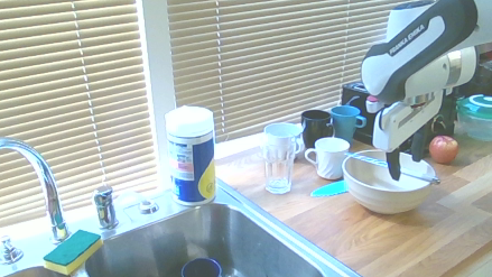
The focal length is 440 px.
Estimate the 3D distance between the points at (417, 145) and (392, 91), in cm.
30.7
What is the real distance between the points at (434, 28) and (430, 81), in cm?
14.3
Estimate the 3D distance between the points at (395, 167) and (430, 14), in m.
0.393
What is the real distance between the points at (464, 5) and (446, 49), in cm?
6.3
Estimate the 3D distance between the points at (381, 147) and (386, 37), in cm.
20.0
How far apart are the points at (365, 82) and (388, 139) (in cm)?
15.1
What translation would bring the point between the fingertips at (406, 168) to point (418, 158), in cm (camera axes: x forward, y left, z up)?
1.2, -3.2, 2.1
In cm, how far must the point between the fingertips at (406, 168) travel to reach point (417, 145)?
5.5
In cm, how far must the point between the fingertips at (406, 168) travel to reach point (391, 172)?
5.5
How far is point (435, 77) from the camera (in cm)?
67.4
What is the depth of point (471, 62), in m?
0.671
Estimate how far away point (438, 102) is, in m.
0.889
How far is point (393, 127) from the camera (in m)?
0.800
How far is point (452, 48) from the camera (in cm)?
55.6
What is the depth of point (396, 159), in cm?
85.6
